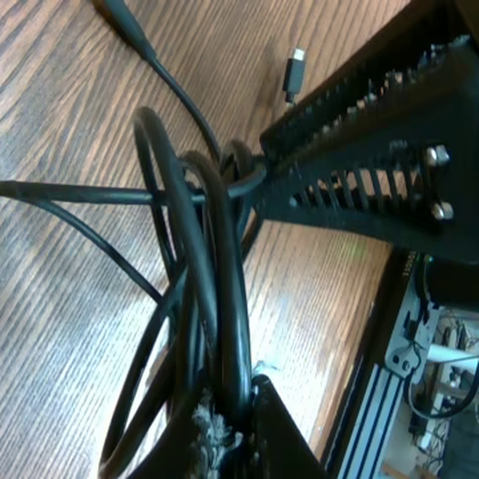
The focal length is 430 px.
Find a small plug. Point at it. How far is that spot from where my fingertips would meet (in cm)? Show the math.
Where the fingertips would meet: pixel (236, 393), depth: about 9.5 cm
Small plug: pixel (294, 77), depth: about 28.4 cm
Forward = object depth - fingertip depth = 28.4 - 9.5 = 18.9 cm
Right of the fingertips: about 3.6 cm
Down from the fingertips: about -14.1 cm
Distance = sqrt(forward^2 + right^2 + down^2) = sqrt(18.9^2 + 3.6^2 + (-14.1)^2) = 23.9 cm
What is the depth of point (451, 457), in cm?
225.0
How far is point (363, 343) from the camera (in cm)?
37.5
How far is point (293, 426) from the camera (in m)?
0.069
